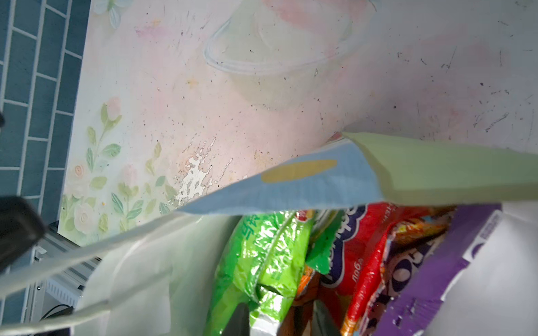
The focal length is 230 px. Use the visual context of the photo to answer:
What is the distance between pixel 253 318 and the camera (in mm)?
119

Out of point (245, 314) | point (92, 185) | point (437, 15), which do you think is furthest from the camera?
point (92, 185)

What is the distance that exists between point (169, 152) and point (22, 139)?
0.336 metres

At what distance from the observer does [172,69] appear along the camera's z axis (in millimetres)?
437

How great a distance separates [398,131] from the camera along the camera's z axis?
303mm

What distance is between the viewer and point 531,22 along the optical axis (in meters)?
0.261

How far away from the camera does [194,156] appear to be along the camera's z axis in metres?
0.415

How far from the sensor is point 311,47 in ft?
1.142

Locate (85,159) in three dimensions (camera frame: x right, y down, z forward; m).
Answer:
(-0.401, -0.014, 0.514)

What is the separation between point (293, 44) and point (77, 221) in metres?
0.571

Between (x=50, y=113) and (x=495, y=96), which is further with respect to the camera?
(x=50, y=113)

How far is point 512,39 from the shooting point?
0.874 ft

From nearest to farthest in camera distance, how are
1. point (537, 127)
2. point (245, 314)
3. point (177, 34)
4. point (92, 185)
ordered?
point (245, 314), point (537, 127), point (177, 34), point (92, 185)

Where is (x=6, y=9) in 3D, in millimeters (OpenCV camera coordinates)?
(-472, -265, 443)

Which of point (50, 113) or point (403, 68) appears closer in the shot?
point (403, 68)

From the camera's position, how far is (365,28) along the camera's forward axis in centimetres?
32.3

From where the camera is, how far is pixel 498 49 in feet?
0.887

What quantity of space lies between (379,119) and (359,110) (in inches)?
1.15

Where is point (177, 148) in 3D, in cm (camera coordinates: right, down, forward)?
(-16.7, -3.1, 42.8)

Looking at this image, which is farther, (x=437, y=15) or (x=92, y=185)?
(x=92, y=185)

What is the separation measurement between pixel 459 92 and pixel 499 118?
0.051 metres

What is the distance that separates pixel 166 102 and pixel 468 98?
465mm

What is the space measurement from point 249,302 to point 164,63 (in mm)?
449
